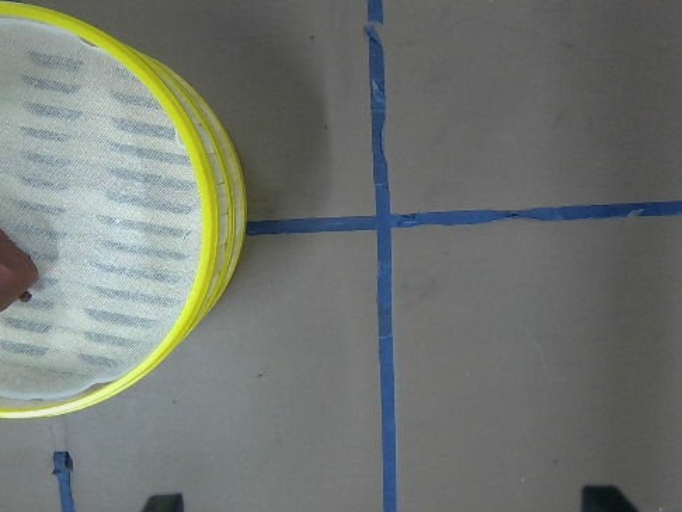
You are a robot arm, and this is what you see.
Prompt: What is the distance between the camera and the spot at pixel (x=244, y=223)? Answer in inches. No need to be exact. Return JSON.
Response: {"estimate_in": 18}

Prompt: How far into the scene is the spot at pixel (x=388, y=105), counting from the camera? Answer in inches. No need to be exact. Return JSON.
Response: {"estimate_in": 18}

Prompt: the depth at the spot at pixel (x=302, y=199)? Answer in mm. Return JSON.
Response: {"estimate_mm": 458}

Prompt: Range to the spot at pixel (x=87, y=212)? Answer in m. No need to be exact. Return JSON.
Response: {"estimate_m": 0.37}

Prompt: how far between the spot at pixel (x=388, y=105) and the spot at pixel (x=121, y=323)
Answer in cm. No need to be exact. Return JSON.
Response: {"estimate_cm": 23}

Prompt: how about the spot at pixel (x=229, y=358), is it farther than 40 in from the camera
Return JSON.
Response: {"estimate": false}

